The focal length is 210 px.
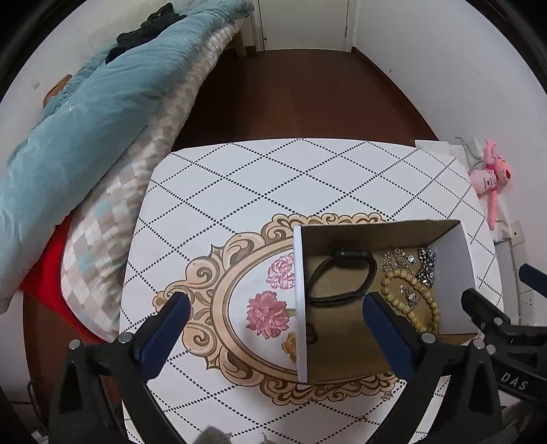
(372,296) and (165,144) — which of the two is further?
(165,144)

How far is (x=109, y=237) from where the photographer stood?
247 millimetres

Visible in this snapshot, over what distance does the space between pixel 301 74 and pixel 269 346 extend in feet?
5.17

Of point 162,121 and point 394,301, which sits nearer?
point 394,301

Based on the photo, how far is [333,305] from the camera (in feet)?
0.65

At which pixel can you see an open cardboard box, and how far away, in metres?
(451, 273), 0.164 metres

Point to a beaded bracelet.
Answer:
(410, 301)

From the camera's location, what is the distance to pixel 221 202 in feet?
0.84

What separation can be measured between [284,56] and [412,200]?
1838 mm

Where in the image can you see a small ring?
(309, 333)

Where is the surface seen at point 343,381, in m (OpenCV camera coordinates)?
(0.070, 0.153, 0.167)

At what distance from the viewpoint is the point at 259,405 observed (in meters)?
0.16

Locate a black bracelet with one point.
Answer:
[340, 277]

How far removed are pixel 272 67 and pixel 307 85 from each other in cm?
41.9

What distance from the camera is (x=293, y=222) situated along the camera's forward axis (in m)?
0.24

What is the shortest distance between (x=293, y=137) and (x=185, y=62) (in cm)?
62.2

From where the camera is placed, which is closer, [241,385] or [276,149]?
[241,385]

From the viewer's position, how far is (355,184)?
0.26 m

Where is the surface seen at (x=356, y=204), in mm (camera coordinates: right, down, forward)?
(100, -33, 244)

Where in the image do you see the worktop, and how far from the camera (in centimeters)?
[308, 178], 26.3 centimeters

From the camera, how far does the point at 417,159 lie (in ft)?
0.89

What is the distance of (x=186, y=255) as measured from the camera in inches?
9.09
